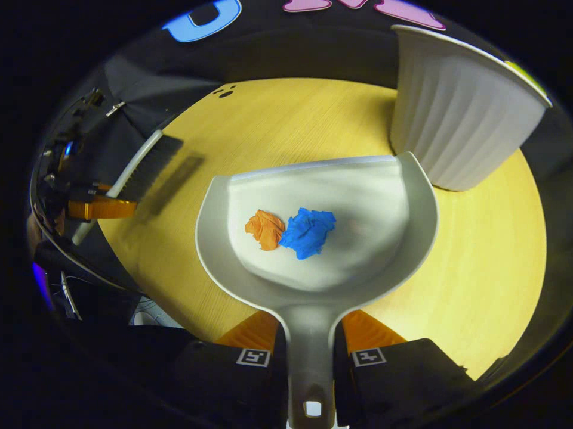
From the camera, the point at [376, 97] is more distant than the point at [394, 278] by 22 cm.
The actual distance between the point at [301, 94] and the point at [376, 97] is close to 18 cm.
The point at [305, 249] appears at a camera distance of 15 cm.
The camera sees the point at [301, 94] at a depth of 38 cm.
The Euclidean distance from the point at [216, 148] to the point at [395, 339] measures 40 cm.
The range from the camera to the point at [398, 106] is 16 cm.
